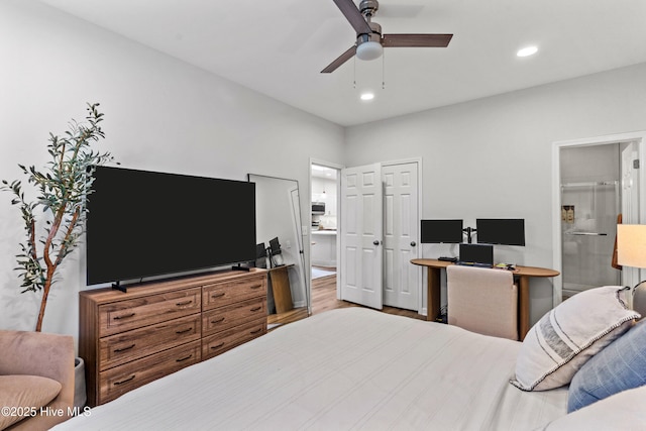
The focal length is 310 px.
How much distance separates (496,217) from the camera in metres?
3.75

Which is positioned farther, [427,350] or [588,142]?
[588,142]

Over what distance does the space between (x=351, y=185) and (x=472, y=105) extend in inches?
77.6

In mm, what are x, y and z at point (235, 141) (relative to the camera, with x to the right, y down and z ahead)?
(-965, -815, 3398)

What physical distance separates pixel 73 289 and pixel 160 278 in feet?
2.04

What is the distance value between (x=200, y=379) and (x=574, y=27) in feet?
11.3

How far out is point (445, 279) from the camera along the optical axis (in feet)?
13.3

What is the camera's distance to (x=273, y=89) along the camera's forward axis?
3.57 m

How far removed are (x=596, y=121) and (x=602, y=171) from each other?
238 centimetres

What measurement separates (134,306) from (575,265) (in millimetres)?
6228

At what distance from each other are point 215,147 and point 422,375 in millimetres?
2804

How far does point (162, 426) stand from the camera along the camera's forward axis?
0.98 m

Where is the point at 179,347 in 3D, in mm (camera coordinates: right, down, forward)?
(-1144, 1052, 2445)

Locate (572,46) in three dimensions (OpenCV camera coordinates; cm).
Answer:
(217, -147, 267)

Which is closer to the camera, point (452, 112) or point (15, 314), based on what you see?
point (15, 314)

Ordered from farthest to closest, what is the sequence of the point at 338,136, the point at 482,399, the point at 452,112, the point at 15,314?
the point at 338,136 → the point at 452,112 → the point at 15,314 → the point at 482,399

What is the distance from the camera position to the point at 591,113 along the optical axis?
3.19 m

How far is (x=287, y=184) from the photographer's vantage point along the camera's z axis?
3.99 meters

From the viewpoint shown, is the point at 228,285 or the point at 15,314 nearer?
the point at 15,314

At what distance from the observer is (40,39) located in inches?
84.3

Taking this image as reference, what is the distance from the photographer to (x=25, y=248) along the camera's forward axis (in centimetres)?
206

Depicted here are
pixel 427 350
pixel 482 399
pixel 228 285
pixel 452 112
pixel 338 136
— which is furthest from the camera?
pixel 338 136

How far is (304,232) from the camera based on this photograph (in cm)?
424
